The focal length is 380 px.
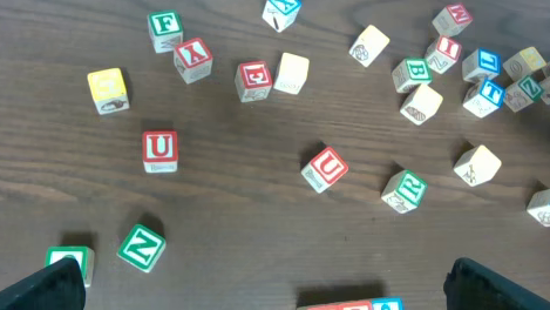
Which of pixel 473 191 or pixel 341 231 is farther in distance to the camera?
pixel 473 191

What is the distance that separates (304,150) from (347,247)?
10.7cm

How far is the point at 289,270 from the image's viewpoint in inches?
14.28

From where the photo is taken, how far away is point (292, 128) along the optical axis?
16.36 inches

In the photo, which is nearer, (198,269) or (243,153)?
(198,269)

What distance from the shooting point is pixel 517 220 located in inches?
17.50

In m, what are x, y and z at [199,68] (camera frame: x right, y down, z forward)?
(-0.077, -0.089, 0.387)

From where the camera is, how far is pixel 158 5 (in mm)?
429

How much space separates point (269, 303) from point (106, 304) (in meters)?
0.140

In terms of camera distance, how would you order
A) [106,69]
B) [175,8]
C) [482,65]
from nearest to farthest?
[106,69] → [175,8] → [482,65]

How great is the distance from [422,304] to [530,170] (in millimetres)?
229

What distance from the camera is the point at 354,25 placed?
0.489 meters

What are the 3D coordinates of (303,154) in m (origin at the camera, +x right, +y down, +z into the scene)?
(0.029, -0.001, 0.408)

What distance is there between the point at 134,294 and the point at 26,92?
22.1 cm

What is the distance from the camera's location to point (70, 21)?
396 millimetres

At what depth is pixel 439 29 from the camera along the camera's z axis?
0.515m

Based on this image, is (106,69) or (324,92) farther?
(324,92)

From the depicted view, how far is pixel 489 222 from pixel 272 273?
0.840ft

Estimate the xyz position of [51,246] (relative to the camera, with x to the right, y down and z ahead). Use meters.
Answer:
(-0.193, 0.078, 0.321)

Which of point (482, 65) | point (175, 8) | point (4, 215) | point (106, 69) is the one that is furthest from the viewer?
point (482, 65)

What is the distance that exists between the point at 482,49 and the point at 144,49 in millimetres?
411

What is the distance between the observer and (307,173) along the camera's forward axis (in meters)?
0.387

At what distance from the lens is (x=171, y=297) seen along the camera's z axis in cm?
33.1
